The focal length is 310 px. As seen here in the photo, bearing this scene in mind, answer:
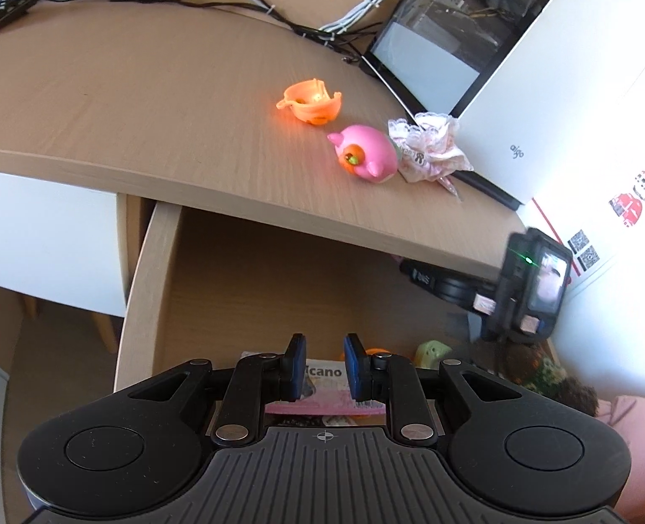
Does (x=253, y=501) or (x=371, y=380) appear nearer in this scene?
(x=253, y=501)

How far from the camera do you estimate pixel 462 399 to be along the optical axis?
0.227 feet

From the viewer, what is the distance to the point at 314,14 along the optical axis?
1.449 ft

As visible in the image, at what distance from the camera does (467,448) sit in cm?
5.1

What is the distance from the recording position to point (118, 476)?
1.53 inches

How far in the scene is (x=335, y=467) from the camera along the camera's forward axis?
5.0 cm

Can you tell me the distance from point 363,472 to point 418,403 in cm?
2.8

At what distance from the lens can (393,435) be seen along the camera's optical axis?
0.196 feet

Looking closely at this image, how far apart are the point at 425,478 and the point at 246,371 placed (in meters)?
0.060

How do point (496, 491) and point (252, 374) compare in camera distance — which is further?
point (252, 374)

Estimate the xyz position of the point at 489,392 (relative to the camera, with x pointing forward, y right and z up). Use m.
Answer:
(0.075, 0.048, -0.037)

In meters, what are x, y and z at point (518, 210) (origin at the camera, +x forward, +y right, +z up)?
(0.376, 0.277, 0.075)

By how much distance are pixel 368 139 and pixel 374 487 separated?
0.207 meters

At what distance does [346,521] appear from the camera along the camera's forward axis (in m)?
0.037

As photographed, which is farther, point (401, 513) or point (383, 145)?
point (383, 145)

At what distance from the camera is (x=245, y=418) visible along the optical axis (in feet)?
0.213

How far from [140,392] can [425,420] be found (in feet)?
0.245

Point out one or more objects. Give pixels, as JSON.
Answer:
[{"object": "pink packet", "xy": [323, 408]}, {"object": "open drawer", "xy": [147, 291]}, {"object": "white box", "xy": [553, 114]}, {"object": "printed packet", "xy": [325, 372]}, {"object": "desk", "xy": [134, 106]}]
